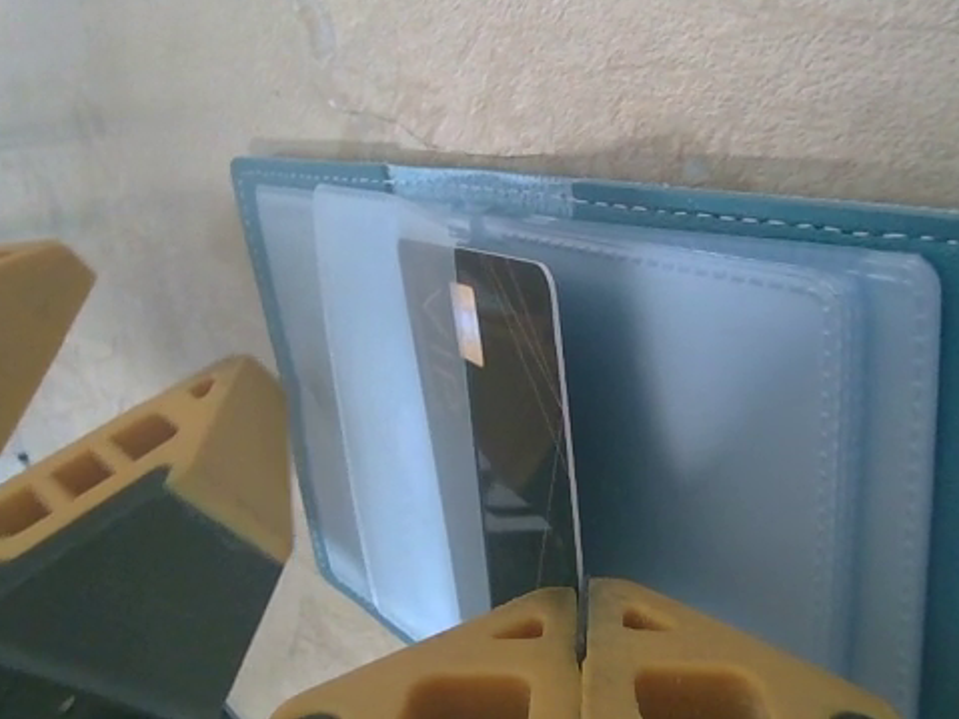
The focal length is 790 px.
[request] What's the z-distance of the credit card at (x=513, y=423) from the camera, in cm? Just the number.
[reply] 11.5
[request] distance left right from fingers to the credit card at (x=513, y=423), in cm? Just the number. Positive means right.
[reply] -1.1
